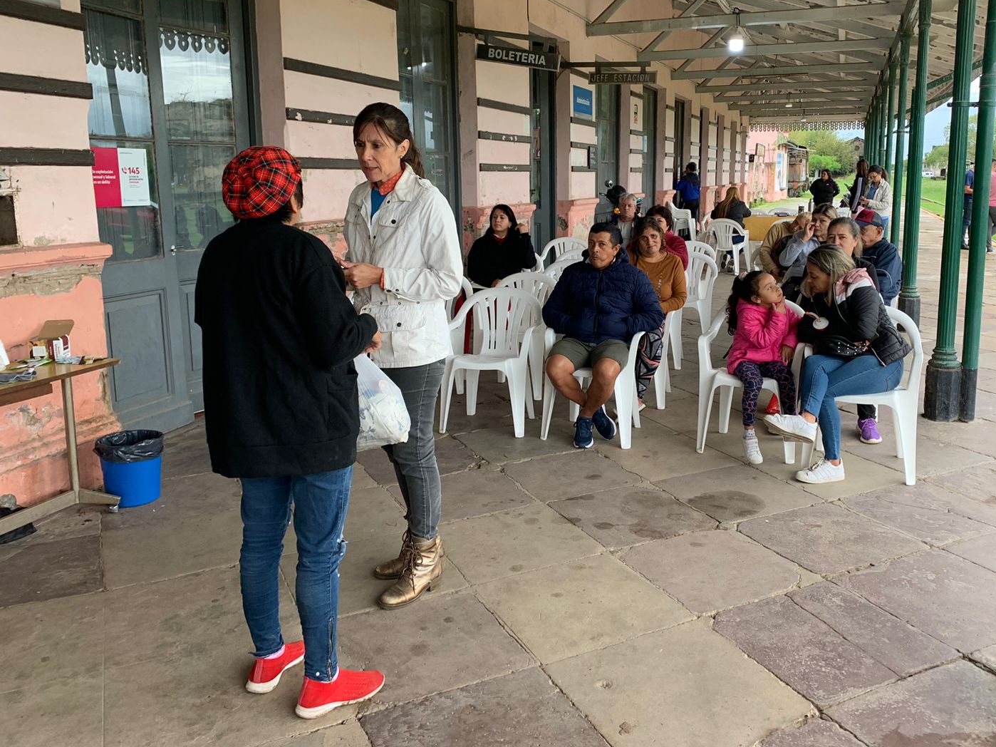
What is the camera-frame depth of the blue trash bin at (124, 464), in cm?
359.6
